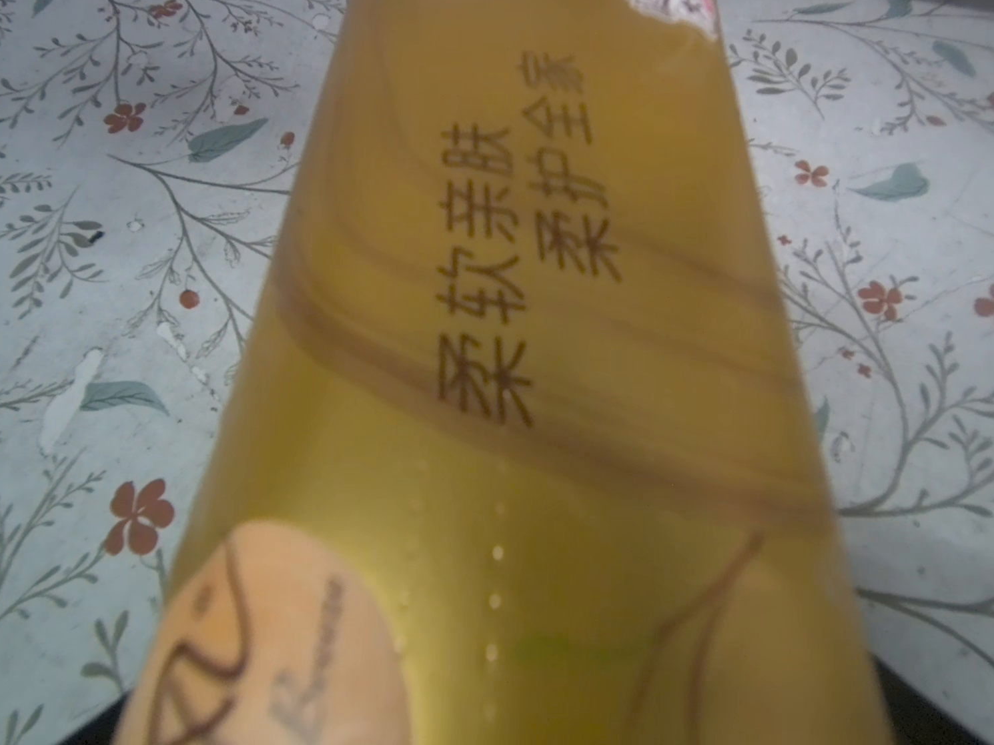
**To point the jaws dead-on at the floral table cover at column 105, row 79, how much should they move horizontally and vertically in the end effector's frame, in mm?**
Left by 194 millimeters and up by 95 millimeters.

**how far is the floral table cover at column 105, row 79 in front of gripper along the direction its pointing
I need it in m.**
Roughly 0.171 meters.

